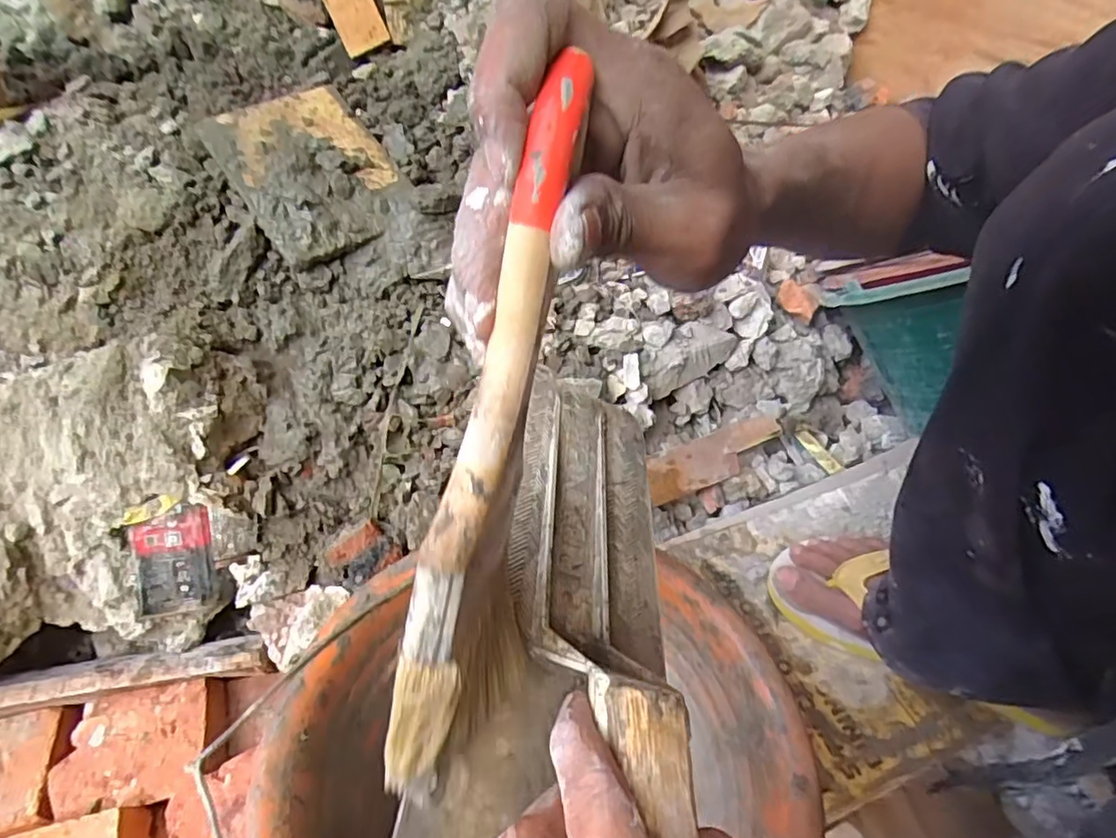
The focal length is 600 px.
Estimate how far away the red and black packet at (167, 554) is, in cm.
47.4
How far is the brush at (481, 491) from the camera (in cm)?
15.8
